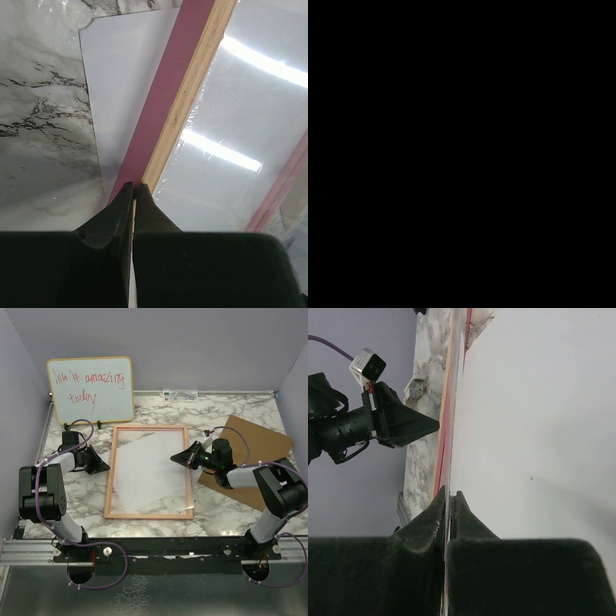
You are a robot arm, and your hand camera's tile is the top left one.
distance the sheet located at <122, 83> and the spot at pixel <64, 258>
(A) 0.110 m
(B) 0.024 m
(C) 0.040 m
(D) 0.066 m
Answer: A
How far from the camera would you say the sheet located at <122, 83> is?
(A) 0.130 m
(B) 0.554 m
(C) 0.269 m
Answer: A
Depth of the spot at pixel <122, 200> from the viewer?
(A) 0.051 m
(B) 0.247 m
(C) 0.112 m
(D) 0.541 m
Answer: C
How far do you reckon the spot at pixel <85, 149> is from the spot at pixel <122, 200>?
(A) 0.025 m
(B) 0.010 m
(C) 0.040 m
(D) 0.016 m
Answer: C
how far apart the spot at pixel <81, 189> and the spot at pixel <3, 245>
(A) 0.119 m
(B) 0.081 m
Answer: A
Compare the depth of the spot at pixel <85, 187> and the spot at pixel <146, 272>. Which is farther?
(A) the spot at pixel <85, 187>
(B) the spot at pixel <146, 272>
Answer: A
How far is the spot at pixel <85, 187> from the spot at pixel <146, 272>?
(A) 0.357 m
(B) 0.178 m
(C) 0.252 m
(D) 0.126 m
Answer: D
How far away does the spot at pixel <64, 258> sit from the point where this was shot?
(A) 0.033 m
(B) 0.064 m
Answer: A
